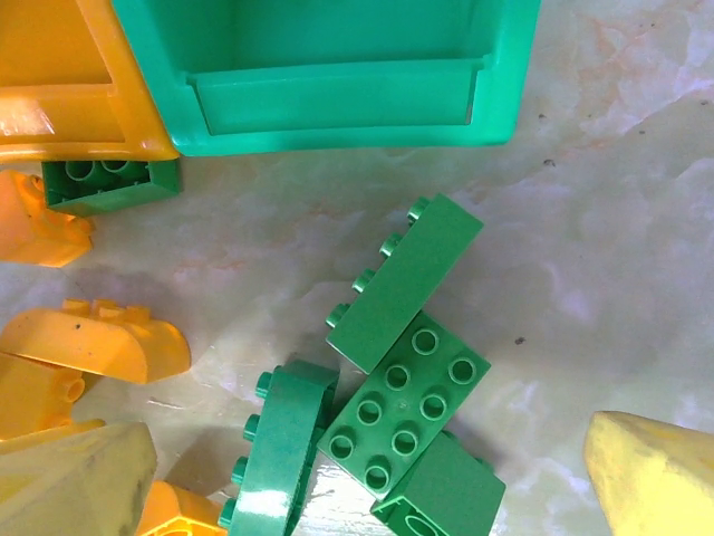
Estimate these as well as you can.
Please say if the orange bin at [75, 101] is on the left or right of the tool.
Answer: Left, judging by the image.
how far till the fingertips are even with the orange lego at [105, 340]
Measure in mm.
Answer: 63 mm in the pointing direction.
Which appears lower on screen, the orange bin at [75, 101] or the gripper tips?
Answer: In the frame, the gripper tips appear lower than the orange bin at [75, 101].
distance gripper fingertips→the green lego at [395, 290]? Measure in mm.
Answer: roughly 61 mm
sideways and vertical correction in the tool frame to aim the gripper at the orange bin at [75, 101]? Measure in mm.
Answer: It's 102 mm left and 62 mm up.
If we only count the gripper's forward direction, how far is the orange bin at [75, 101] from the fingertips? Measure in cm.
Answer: Looks like 9.2 cm.
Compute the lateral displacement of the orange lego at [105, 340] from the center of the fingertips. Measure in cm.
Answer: 9.5 cm left, approximately.
